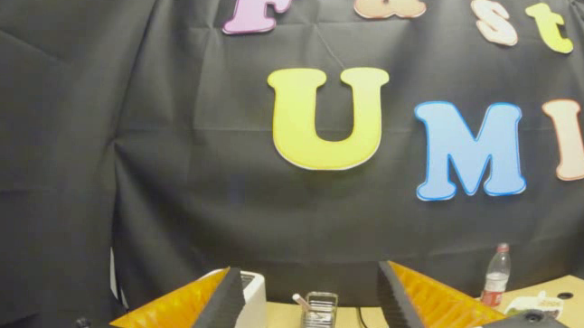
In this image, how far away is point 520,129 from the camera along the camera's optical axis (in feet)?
2.363

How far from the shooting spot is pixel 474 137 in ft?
2.468

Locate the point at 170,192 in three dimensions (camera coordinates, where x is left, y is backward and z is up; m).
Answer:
(0.372, -0.828, -0.106)

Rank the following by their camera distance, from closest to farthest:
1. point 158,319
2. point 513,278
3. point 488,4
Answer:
point 158,319
point 513,278
point 488,4

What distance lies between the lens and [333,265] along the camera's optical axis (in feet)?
2.544

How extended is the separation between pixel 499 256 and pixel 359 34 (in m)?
0.862

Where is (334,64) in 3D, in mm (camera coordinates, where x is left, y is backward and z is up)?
(-131, -830, 345)

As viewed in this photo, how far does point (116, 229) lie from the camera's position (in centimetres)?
83.8

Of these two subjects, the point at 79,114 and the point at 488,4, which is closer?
the point at 79,114

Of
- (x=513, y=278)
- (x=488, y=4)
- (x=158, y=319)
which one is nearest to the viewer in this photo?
(x=158, y=319)

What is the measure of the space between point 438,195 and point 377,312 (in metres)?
0.417

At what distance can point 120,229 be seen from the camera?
2.725 feet

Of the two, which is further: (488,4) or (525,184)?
(488,4)

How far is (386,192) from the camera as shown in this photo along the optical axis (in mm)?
775

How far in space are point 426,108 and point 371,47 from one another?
0.284m

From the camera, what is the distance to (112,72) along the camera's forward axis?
0.799m

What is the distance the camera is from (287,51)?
2.814 feet

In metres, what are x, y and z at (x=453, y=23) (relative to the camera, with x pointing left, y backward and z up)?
(-0.575, -0.796, 0.557)

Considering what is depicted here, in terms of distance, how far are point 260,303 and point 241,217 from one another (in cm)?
30.1

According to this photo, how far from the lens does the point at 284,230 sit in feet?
2.623

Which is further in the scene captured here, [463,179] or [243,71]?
[243,71]

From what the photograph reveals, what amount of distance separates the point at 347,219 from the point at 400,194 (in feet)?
0.547

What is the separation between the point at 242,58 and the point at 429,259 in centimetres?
91.4
